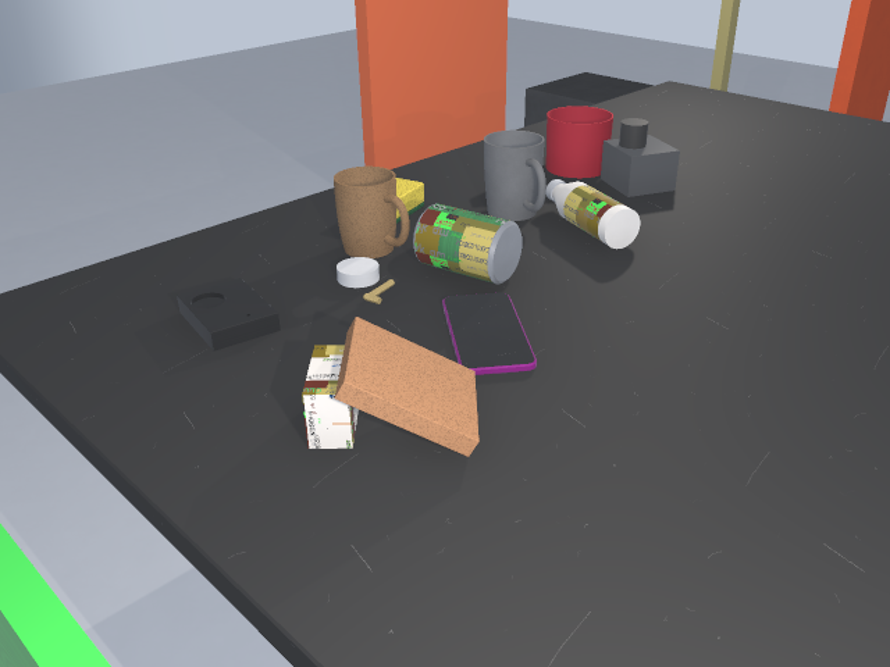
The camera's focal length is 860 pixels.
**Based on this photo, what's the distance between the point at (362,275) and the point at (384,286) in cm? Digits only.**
3

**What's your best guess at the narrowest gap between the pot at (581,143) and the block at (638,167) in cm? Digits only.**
1

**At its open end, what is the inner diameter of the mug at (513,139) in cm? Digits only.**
8

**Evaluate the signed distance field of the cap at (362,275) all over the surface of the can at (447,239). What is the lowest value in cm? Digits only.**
5

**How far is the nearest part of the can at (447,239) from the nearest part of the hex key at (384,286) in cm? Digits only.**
5

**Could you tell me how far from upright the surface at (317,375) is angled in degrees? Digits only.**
90

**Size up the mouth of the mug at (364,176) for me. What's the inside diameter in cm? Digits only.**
7

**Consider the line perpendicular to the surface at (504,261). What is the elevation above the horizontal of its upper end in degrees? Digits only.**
0

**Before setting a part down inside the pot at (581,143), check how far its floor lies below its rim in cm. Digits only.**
8

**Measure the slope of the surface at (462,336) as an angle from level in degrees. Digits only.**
1

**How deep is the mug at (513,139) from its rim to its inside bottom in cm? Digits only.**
10

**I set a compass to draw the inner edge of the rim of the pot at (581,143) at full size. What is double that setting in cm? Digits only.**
10

